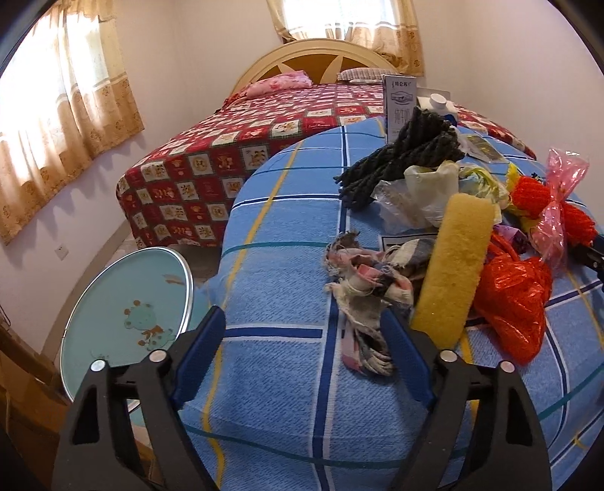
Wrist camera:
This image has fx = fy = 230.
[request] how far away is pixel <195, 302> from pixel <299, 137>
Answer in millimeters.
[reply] 554 mm
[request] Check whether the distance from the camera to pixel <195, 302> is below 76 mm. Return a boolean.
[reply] False
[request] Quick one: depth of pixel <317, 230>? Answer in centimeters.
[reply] 20.1 cm
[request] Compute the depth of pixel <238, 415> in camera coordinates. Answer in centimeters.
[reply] 10.9 cm
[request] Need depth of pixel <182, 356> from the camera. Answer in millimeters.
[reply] 68 mm
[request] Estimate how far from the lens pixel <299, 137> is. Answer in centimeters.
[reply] 59.8 cm
